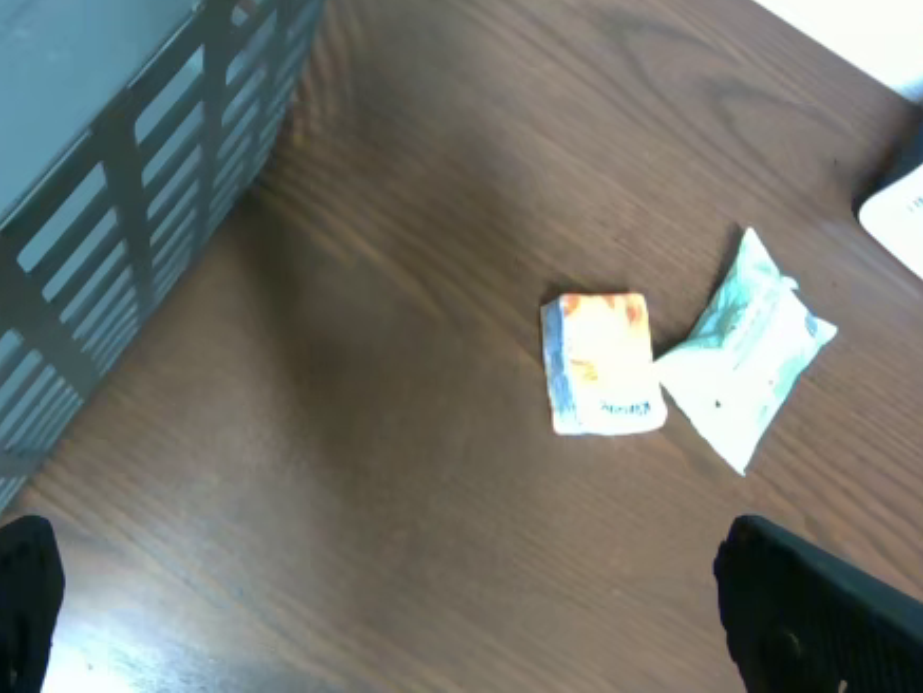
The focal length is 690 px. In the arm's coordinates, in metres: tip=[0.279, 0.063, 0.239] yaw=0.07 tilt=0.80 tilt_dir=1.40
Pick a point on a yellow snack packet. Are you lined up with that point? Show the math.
Yellow snack packet: pixel (596, 324)
Where the gripper would land, going straight down: (255, 543)
Error right in the image ≈ 0.172 m
Error up in the image ≈ 0.113 m
Image right, in the arm's axes = (cos(yaw), sin(yaw)) = (cos(0.07), sin(0.07)) = (0.998, 0.070)
Image up, in the arm's axes = (-sin(yaw), cos(yaw)) = (-0.070, 0.998)
Move = error right * image right + error up * image up = 0.172 * (0.998, 0.070) + 0.113 * (-0.070, 0.998) = (0.164, 0.125) m
Target = tip + move = (0.279, 0.063) + (0.164, 0.125) = (0.443, 0.188) m
Distance to move = sqrt(0.164^2 + 0.125^2) = 0.206 m
Lined up (within 0.02 m)? 0.206 >= 0.02, so no
